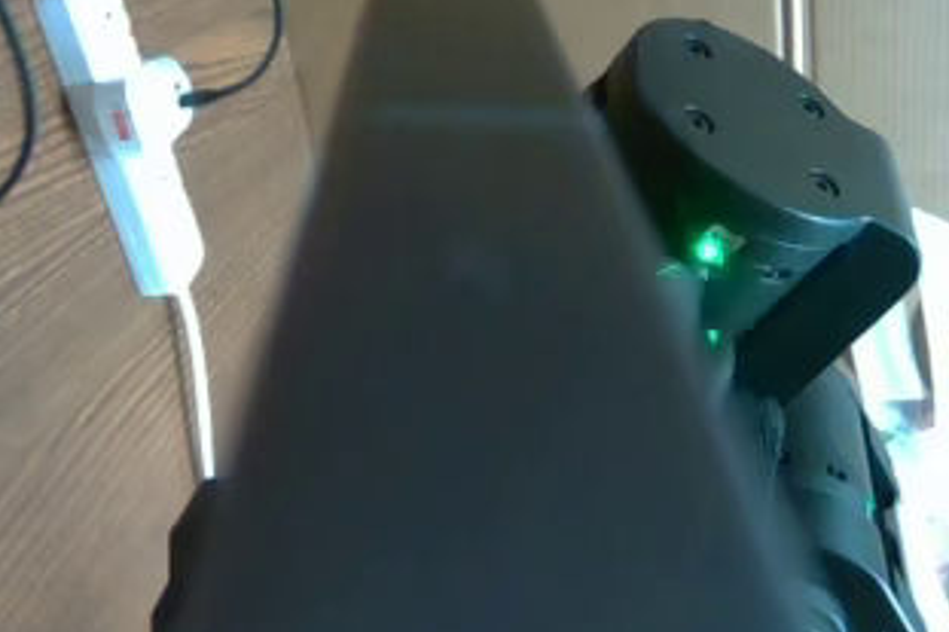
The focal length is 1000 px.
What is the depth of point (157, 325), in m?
0.678
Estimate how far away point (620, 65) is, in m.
0.197
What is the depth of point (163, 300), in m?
0.684
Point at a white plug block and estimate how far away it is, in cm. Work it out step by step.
Position in the image: (123, 90)
Edges: (86, 149), (191, 109)
Apparent size = sqrt((191 - 86)**2 + (149 - 109)**2) = 112 px
Physical size ~ 6.9 cm
Distance from the camera = focal length * physical size / apparent size = 1000 * 6.9 / 112 = 61.6 cm
